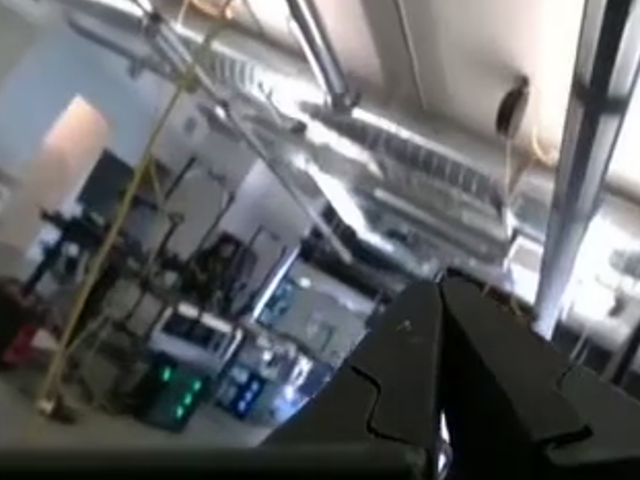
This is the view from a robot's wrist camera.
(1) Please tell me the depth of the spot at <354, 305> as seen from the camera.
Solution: 213.6 inches
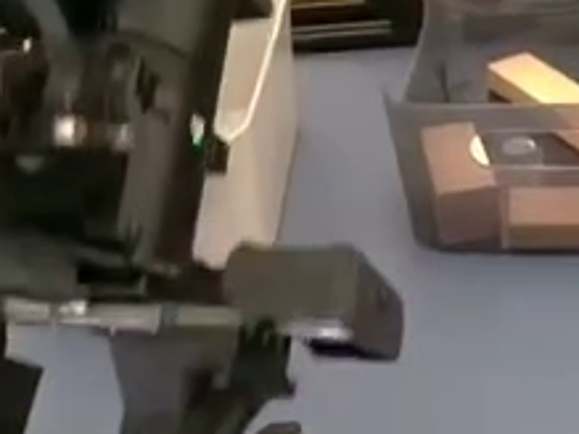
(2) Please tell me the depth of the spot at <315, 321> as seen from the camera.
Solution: 7.7 inches
